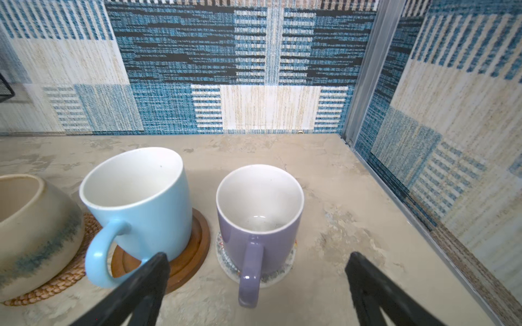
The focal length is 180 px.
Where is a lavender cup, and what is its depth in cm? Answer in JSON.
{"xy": [260, 196], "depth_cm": 24.0}
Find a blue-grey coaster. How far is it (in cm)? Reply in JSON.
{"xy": [270, 279], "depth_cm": 20.3}
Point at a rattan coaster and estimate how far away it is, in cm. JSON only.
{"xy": [71, 274], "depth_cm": 20.3}
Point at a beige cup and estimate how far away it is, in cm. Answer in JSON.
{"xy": [42, 228], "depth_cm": 16.5}
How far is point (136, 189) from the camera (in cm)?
20.6
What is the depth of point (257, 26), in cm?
39.4
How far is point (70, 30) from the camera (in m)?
0.38
